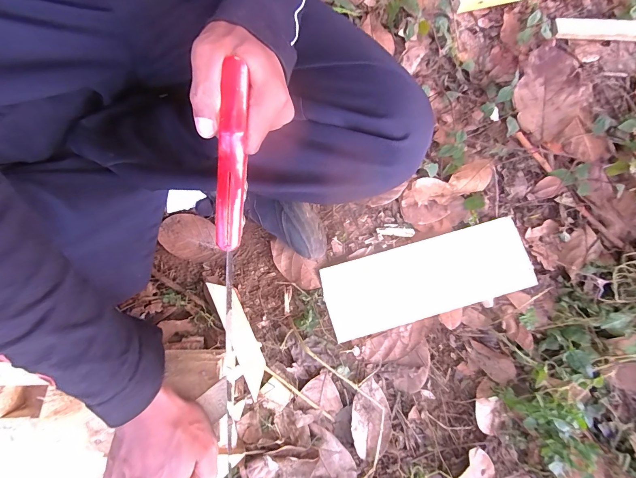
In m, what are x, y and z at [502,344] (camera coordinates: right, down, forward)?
(0.268, 0.152, 0.454)

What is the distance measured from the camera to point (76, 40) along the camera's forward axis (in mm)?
351

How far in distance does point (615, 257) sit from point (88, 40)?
0.77 metres

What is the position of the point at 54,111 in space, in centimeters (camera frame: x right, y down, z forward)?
(-30.5, -14.7, 36.3)

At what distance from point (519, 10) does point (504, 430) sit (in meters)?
0.70

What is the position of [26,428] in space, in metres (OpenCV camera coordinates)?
(-0.316, 0.205, 0.340)

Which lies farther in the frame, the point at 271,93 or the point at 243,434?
the point at 243,434

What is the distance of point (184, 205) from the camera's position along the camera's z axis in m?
0.45

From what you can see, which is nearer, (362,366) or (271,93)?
(271,93)

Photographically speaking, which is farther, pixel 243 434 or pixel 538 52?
pixel 538 52

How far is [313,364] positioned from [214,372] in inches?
5.71

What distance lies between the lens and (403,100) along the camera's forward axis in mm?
293

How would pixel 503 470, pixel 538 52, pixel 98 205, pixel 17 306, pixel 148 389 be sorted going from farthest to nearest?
pixel 538 52 → pixel 503 470 → pixel 98 205 → pixel 148 389 → pixel 17 306

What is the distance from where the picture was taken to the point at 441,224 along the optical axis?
49.3 cm

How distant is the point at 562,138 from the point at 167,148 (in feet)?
1.97

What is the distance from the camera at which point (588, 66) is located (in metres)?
0.56

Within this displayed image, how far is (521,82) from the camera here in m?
0.53

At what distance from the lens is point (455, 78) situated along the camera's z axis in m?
0.54

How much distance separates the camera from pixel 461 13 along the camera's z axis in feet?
1.86

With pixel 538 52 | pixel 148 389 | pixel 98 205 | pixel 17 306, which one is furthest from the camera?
pixel 538 52

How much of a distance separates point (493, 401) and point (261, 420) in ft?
1.03

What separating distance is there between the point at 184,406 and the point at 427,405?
0.32m

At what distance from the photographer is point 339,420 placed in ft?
1.39
